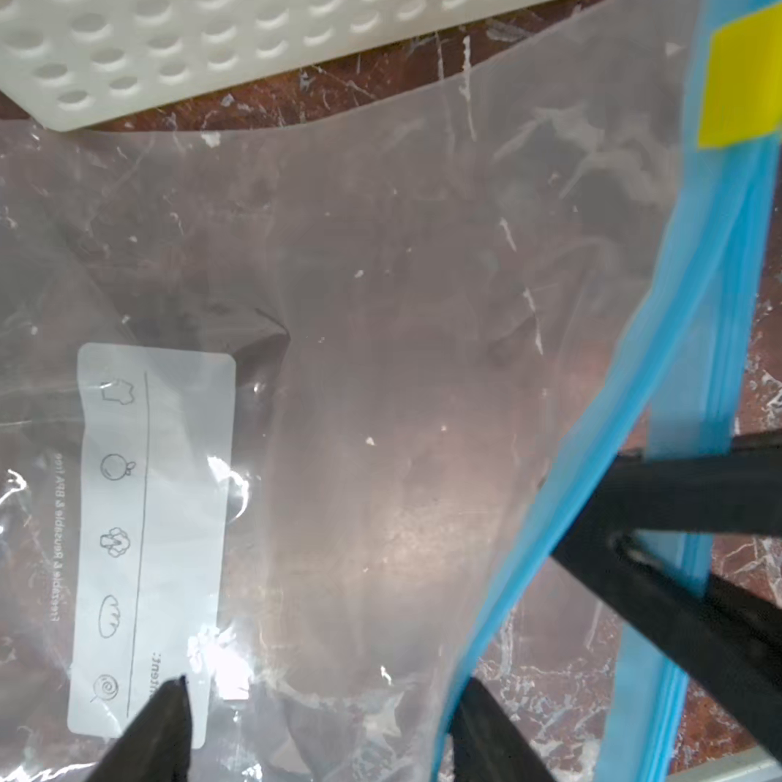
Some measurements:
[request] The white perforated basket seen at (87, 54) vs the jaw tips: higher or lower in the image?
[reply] Higher
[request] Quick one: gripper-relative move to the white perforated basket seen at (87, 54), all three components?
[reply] Left: 5.8cm / up: 11.0cm / forward: 8.6cm
